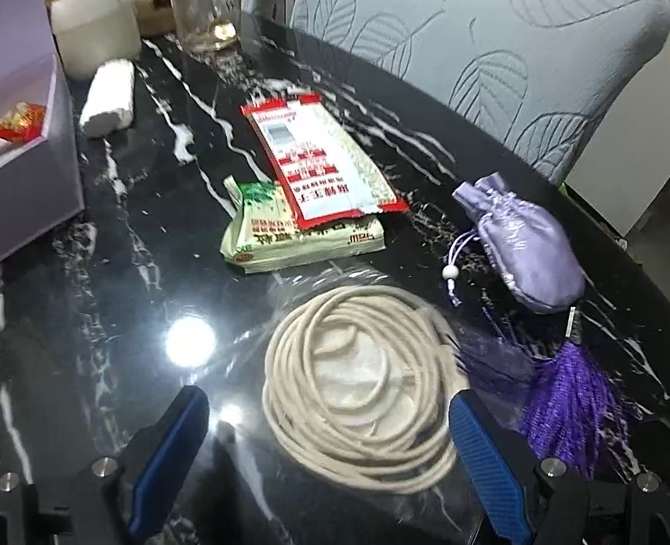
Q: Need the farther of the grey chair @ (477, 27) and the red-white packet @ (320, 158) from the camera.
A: The grey chair.
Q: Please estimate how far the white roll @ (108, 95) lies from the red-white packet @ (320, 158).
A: About 208 mm.
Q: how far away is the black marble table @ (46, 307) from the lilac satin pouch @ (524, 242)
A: About 236 mm.
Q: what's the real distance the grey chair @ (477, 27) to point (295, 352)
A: About 346 mm.
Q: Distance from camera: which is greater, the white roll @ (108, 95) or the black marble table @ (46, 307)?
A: The white roll.
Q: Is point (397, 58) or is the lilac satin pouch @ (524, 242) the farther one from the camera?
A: Point (397, 58).
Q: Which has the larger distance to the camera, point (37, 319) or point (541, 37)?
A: Point (541, 37).
